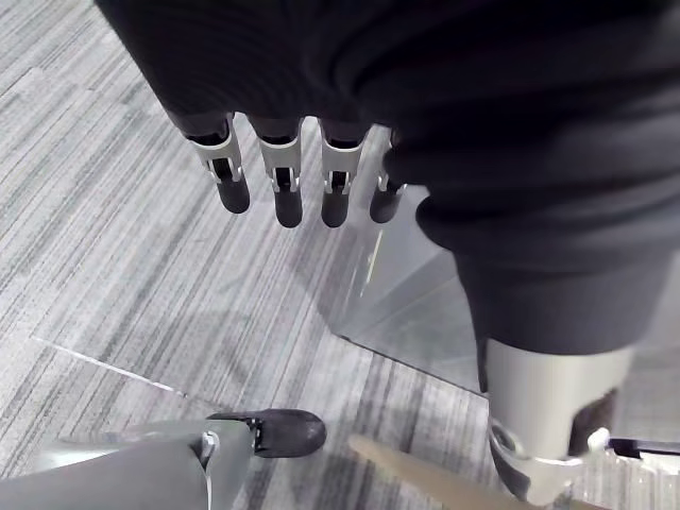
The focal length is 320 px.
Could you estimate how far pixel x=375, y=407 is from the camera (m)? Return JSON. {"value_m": 0.523}
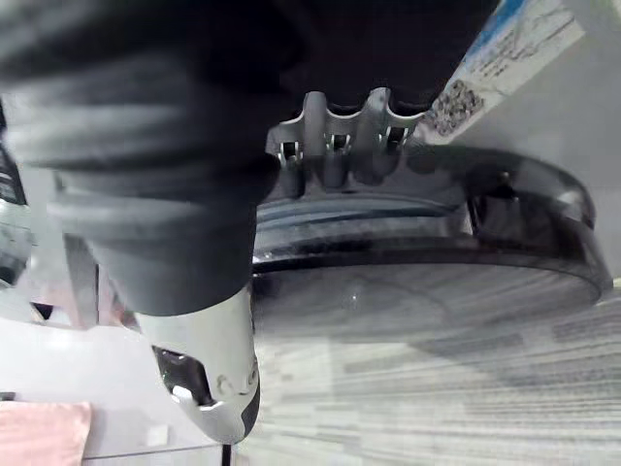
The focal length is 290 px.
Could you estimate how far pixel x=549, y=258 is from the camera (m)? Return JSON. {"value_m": 0.164}
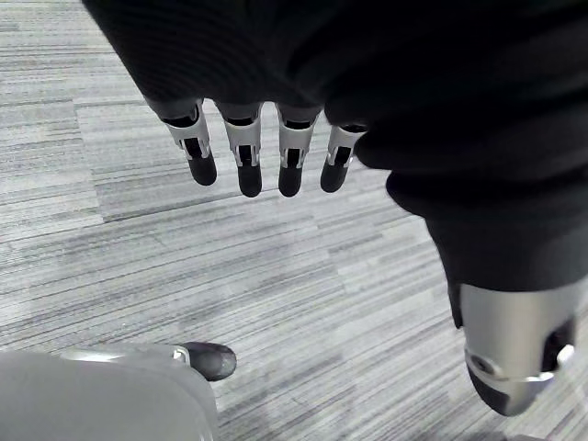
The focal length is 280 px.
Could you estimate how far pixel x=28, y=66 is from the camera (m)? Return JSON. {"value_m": 0.576}
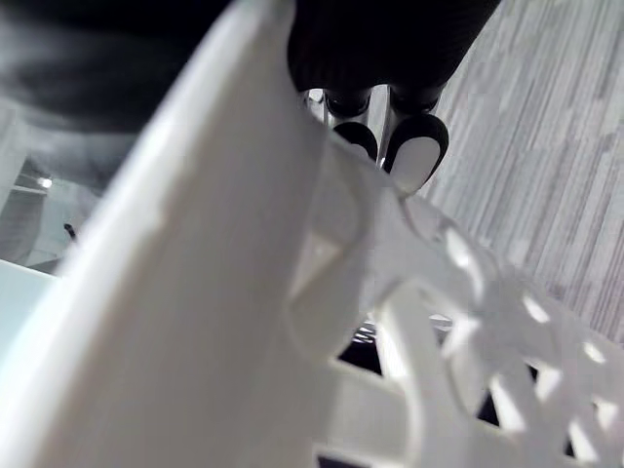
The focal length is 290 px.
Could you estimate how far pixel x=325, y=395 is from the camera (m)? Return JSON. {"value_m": 0.059}
